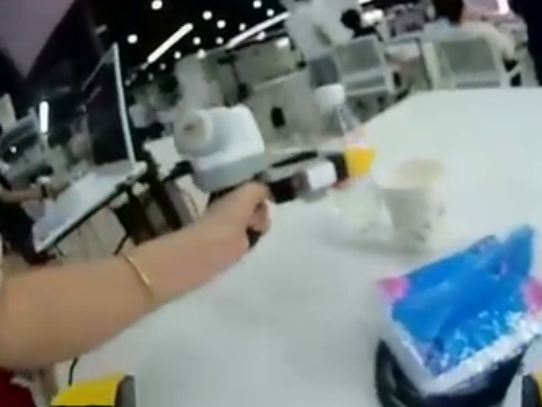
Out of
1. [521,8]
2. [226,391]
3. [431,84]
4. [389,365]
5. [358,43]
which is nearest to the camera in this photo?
[389,365]

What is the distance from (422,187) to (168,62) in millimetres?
5195

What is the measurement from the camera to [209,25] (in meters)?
4.65

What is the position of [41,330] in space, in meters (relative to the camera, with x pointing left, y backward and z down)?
(0.193, -0.225, 0.097)

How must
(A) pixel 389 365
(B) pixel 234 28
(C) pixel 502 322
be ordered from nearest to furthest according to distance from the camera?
(C) pixel 502 322
(A) pixel 389 365
(B) pixel 234 28

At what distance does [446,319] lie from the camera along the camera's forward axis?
0.632ft

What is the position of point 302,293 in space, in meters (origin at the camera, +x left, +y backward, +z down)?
(-0.032, -0.350, 0.093)

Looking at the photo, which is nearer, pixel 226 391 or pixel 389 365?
pixel 389 365

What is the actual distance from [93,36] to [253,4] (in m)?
4.65

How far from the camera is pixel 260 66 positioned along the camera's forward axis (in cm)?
494.3

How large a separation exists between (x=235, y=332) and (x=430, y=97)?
90.7cm

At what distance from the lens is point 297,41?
11.391 feet

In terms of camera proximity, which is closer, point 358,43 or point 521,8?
point 521,8

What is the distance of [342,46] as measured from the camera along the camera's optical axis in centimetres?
261.8

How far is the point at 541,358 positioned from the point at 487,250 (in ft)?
0.30

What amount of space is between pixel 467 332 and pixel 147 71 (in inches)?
209.61

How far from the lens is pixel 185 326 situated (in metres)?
0.38

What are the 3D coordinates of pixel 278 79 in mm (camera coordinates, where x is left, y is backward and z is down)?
(-66, -4862, -1818)

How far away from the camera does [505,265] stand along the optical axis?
21.0 cm

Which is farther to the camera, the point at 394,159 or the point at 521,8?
the point at 521,8

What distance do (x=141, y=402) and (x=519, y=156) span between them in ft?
1.94

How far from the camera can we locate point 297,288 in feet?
1.19

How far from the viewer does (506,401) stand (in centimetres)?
14.3
